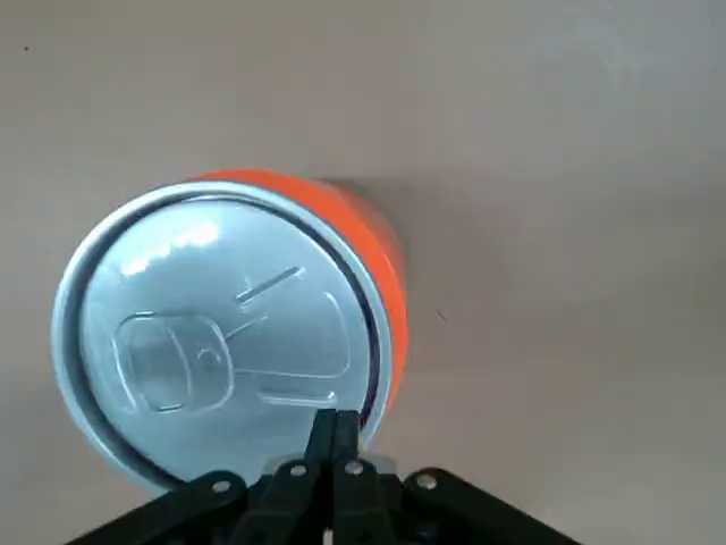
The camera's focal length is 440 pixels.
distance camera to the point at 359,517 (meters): 0.084
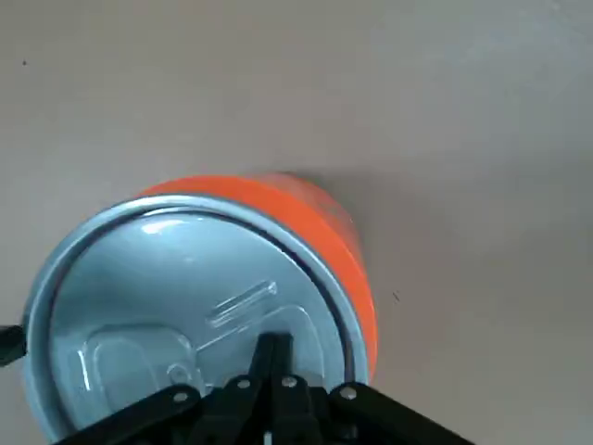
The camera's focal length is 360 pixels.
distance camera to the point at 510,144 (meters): 0.308
